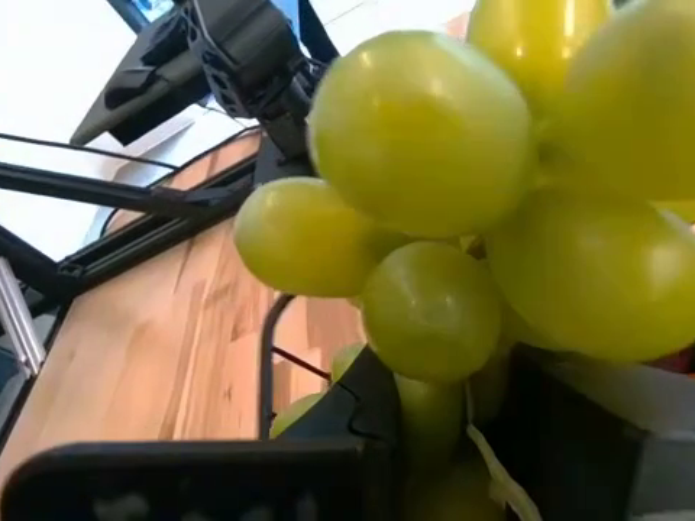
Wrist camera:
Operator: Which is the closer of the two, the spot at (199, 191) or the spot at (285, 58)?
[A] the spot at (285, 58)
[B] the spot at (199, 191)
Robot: A
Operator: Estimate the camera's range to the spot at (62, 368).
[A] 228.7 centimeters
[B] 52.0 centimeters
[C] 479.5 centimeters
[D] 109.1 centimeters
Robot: B
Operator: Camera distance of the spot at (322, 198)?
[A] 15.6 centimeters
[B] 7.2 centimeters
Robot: B
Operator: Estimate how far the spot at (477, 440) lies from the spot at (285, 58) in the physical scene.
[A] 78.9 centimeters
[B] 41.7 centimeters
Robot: B
